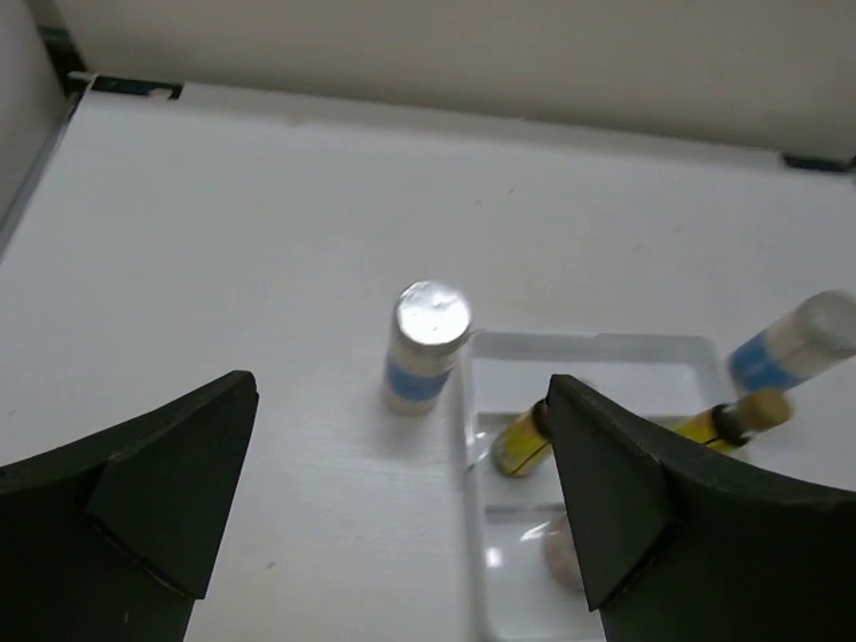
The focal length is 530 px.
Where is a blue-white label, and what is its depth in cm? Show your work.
Location: (411, 387)
Endpoints: (386, 376), (441, 388)
Span in pixels = √((441 - 386)² + (388 - 376)²) = 56 px
True span ≈ 4.9 cm
Depth = focal length × true span / span in pixels = 530 × 4.9 / 56 = 46.4 cm
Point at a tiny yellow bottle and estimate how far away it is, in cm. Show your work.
Location: (726, 427)
Endpoints: (726, 404), (745, 442)
Span in pixels = √((745 - 726)² + (442 - 404)²) = 42 px
True span ≈ 3.2 cm
Depth = focal length × true span / span in pixels = 530 × 3.2 / 42 = 40.4 cm
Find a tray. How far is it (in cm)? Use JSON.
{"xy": [664, 377], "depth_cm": 55.2}
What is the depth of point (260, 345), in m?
0.52
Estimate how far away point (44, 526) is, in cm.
6.8
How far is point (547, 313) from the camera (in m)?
0.58
